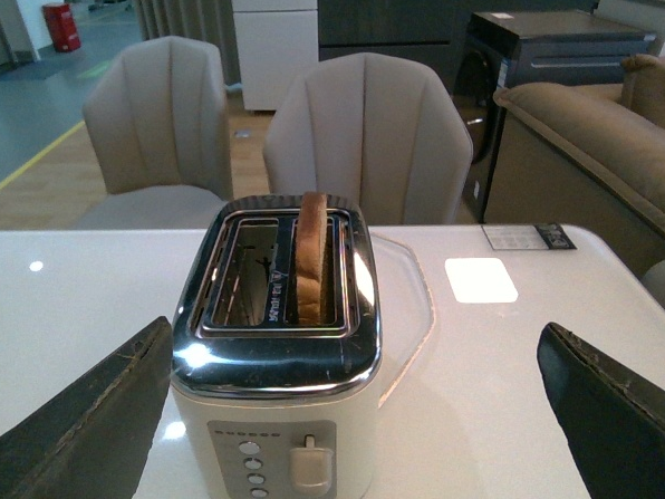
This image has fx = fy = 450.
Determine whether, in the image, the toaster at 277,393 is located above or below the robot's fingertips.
Below.
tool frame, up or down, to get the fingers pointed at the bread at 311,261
down
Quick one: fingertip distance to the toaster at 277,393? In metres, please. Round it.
0.19
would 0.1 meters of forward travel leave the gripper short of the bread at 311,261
Yes.
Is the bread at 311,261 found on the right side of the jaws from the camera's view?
No.
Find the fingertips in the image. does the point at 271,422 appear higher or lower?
Lower.
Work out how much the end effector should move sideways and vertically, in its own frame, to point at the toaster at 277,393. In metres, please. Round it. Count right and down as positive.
-0.03, 0.15
